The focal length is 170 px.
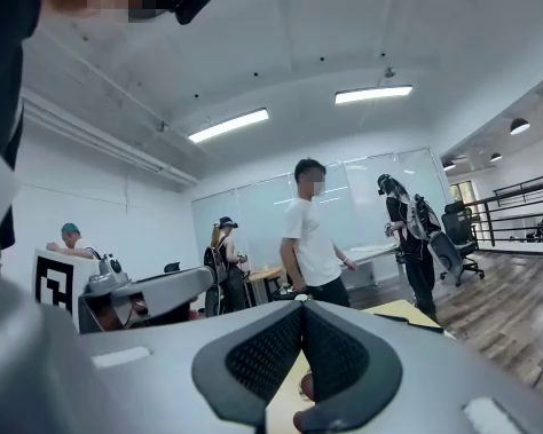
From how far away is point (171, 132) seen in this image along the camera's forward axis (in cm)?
276.0

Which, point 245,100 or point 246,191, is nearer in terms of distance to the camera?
point 245,100

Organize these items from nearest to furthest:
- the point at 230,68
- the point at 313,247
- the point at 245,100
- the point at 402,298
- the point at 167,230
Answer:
the point at 313,247, the point at 402,298, the point at 230,68, the point at 245,100, the point at 167,230

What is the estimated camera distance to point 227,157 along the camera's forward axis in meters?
3.418

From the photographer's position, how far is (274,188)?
10.184 feet

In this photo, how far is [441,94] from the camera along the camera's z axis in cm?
169.3

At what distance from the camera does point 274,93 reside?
8.015 feet

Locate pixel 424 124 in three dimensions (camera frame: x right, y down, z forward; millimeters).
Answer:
(3005, -1932, 2383)

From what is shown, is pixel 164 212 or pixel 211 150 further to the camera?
pixel 211 150

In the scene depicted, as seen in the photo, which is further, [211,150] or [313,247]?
[211,150]

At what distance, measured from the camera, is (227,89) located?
7.843 feet

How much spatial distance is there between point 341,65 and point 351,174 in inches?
71.00

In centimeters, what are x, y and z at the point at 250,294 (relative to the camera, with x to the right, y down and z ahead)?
(-32.3, 109.8, 235.5)

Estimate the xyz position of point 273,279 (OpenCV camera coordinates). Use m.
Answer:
(0.009, 0.936, 2.497)

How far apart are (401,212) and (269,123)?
2.868 metres

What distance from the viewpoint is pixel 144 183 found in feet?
8.932

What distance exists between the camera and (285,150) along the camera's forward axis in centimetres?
312.0

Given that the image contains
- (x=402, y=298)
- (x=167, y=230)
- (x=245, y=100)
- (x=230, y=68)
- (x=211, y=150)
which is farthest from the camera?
(x=211, y=150)

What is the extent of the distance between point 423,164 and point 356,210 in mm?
1644

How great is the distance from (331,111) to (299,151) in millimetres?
1062

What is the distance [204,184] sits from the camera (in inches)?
137.87

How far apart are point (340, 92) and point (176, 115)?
2.660 metres

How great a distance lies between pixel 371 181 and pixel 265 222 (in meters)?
2.039
